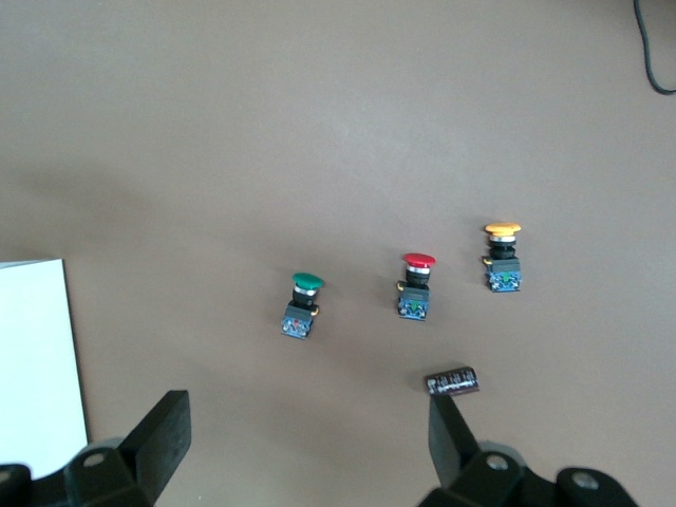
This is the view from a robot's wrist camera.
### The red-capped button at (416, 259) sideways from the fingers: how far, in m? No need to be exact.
I'd say 0.11 m to the right.

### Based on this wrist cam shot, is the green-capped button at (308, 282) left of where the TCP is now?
Yes

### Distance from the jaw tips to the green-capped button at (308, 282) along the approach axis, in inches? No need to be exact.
Roughly 14 in.

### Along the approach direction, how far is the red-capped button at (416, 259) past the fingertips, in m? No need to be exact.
About 0.34 m along the axis.

